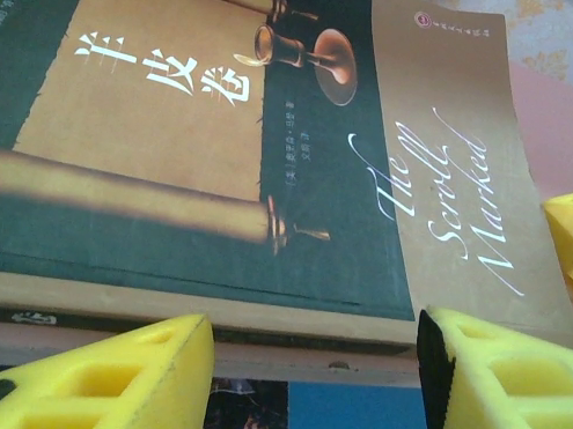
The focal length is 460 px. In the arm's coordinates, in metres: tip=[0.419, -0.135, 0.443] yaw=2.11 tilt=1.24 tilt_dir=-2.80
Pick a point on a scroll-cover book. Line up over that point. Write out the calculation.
Scroll-cover book: pixel (236, 118)
Where the gripper would land: (271, 367)
Error right in the image ≈ -0.022 m
Error up in the image ≈ 0.061 m
Image right, in the arm's axes = (cos(yaw), sin(yaw)) = (cos(2.11), sin(2.11)) = (-0.513, 0.858)
Image up, in the arm's axes = (-sin(yaw), cos(yaw)) = (-0.858, -0.513)
Move = error right × image right + error up × image up = -0.022 × (-0.513, 0.858) + 0.061 × (-0.858, -0.513) = (-0.041, -0.050) m
Goal = tip + move = (0.419, -0.135) + (-0.041, -0.050) = (0.378, -0.185) m
Length of the move = √((-0.041)² + (-0.050)²) = 0.065 m
Lined up before the move (within 0.02 m)? 0.065 ≥ 0.02, so no
